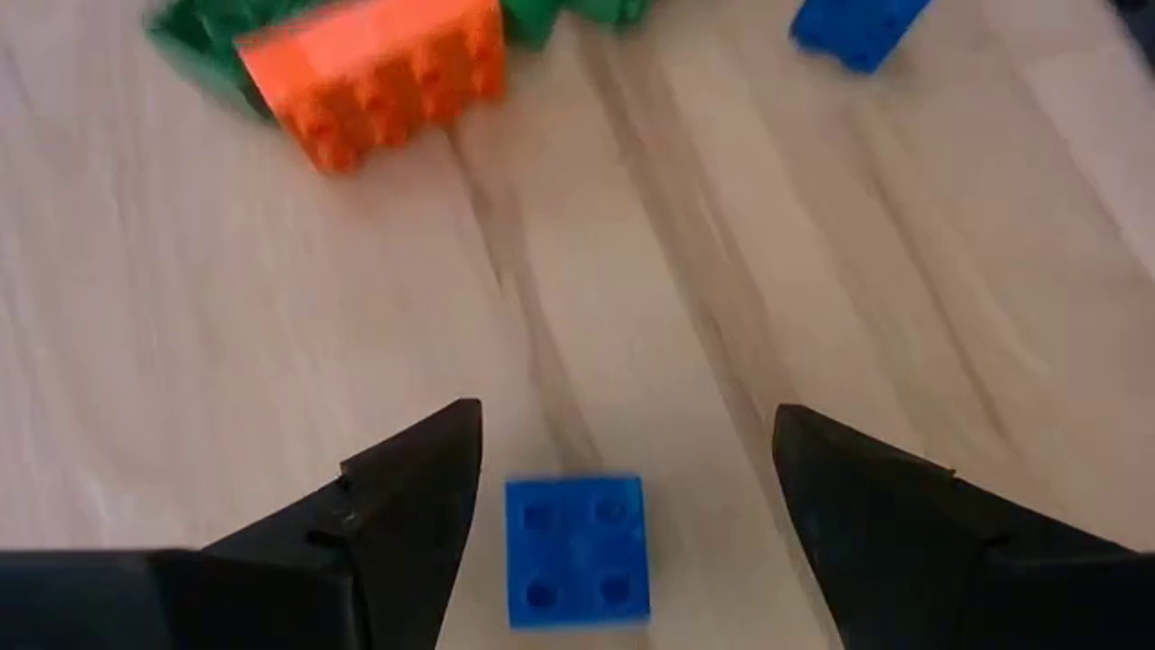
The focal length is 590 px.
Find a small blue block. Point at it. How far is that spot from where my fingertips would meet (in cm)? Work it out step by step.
Where the fingertips would meet: at (636, 432), depth ≈ 11.0 cm
Small blue block: at (576, 553), depth ≈ 12.9 cm
Ahead = object depth - fingertip depth = 12.9 - 11.0 = 1.9 cm
Right of the fingertips ≈ -1.1 cm
Down from the fingertips ≈ 3.0 cm
Straight-line distance = sqrt(ahead^2 + right^2 + down^2) = sqrt(1.9^2 + (-1.1)^2 + 3.0^2) = 3.7 cm
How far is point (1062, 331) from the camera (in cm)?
17.1
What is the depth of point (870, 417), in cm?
16.1
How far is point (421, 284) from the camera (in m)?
0.16
